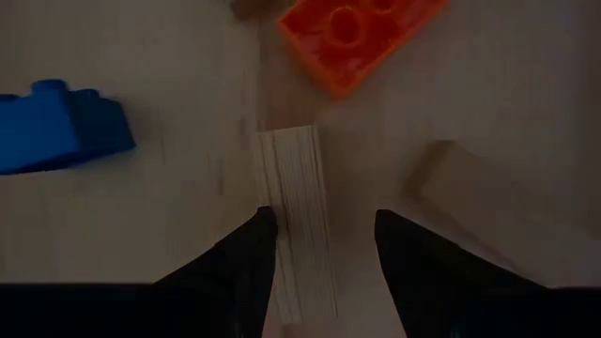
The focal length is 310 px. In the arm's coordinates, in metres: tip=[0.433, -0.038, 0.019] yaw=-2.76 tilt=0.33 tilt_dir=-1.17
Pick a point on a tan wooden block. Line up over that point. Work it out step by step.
Tan wooden block: pixel (296, 203)
Where the gripper would land: (330, 223)
Offset right in the picture ≈ -0.012 m
Offset up in the picture ≈ 0.007 m
Picture right, in the arm's axes = (cos(yaw), sin(yaw)) = (cos(-2.76), sin(-2.76)) = (-0.928, -0.372)
Picture up, in the arm's axes = (-sin(yaw), cos(yaw)) = (0.372, -0.928)
Move = offset right · picture right + offset up · picture up = -0.012 · (-0.928, -0.372) + 0.007 · (0.372, -0.928) = (0.014, -0.002) m
Target = tip + move = (0.433, -0.038) + (0.014, -0.002) = (0.447, -0.040) m
Distance to move = √(0.014² + (-0.002)²) = 0.014 m
Already lined up (within 0.02 m)? 0.014 < 0.02, so yes
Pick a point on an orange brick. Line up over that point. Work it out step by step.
Orange brick: pixel (362, 34)
Where the gripper would land: (330, 223)
Offset right in the picture ≈ 0.010 m
Offset up in the picture ≈ 0.064 m
Picture right, in the arm's axes = (cos(yaw), sin(yaw)) = (cos(-2.76), sin(-2.76)) = (-0.928, -0.372)
Picture up, in the arm's axes = (-sin(yaw), cos(yaw)) = (0.372, -0.928)
Move = offset right · picture right + offset up · picture up = 0.010 · (-0.928, -0.372) + 0.064 · (0.372, -0.928) = (0.015, -0.063) m
Target = tip + move = (0.433, -0.038) + (0.015, -0.063) = (0.448, -0.101) m
Distance to move = √(0.015² + (-0.063)²) = 0.065 m
Already lined up (within 0.02 m)? 0.065 ≥ 0.02, so no
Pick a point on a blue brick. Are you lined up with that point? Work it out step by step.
Blue brick: pixel (56, 127)
Where the gripper would land: (330, 223)
Offset right in the picture ≈ -0.083 m
Offset up in the picture ≈ 0.032 m
Picture right, in the arm's axes = (cos(yaw), sin(yaw)) = (cos(-2.76), sin(-2.76)) = (-0.928, -0.372)
Picture up, in the arm's axes = (-sin(yaw), cos(yaw)) = (0.372, -0.928)
Move = offset right · picture right + offset up · picture up = -0.083 · (-0.928, -0.372) + 0.032 · (0.372, -0.928) = (0.089, 0.001) m
Target = tip + move = (0.433, -0.038) + (0.089, 0.001) = (0.522, -0.037) m
Distance to move = √(0.089² + 0.001²) = 0.089 m
Lined up (within 0.02 m)? 0.089 ≥ 0.02, so no
